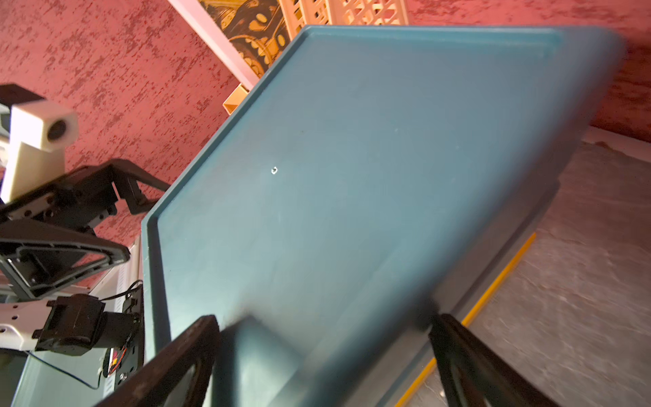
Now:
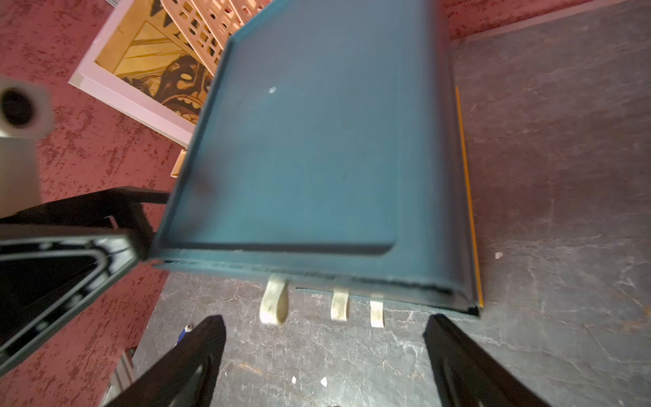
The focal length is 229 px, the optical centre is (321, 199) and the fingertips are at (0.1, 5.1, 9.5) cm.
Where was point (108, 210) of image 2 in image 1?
[112, 177]
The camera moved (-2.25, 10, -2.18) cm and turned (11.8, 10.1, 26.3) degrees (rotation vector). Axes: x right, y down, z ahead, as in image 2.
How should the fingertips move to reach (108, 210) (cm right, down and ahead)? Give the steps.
In image 1: (112, 177)
Lens distortion: small
With the camera's turn undone = (112, 177) rotated by (-11.8, -10.1, -26.3) degrees = (37, 355)
Disparity in y = 355 - 210 = 145 px
Pixels from centre = 355 - 199 = 156 px
Depth = (focal length * move down - pixels from centre * move ahead) / disparity = (229 * 10 - 156 * (-2.18)) / 145 = (2290 - (-340.08)) / 145 = 2630.08 / 145 = 18.1 cm
Right of the camera = (x - centre x) * depth / focal length = (108 - 321) * 18.1 / 229 = -16.8 cm
Down from the camera = (y - centre y) * depth / focal length = (210 - 199) * 18.1 / 229 = 0.9 cm
From the fingertips = (right, down, depth) - fingertips = (-16.8, 0.9, 18.1) - (0.1, 5.1, 9.5) = (-16.9, -4.2, 8.6) cm
If I closed now, would that point be between the fingertips? no
